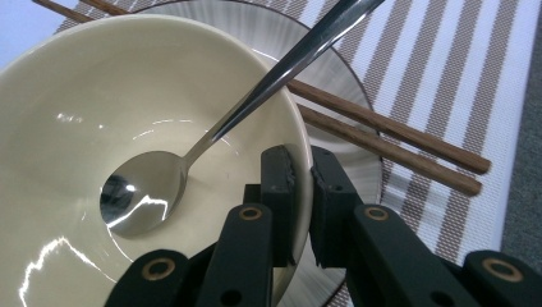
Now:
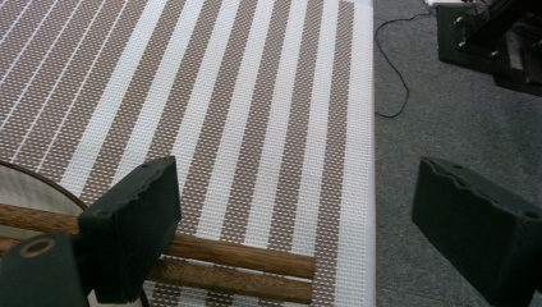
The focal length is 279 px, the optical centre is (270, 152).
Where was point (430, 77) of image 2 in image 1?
out of view
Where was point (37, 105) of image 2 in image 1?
out of view
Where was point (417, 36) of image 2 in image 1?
out of view
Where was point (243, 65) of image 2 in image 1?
out of view
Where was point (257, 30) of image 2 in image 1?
out of view
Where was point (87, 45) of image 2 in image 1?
out of view
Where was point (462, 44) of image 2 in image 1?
out of view
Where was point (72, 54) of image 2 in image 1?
out of view
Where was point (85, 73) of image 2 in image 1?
out of view
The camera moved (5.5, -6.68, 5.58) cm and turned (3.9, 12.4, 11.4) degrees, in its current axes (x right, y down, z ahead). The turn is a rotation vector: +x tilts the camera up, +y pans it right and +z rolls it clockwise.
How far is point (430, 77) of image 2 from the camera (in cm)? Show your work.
Same point in image 1: out of view, so can't triangulate
Depth ~ 104.2 cm
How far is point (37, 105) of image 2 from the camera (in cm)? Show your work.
Same point in image 1: out of view, so can't triangulate
Depth ~ 14.2 cm
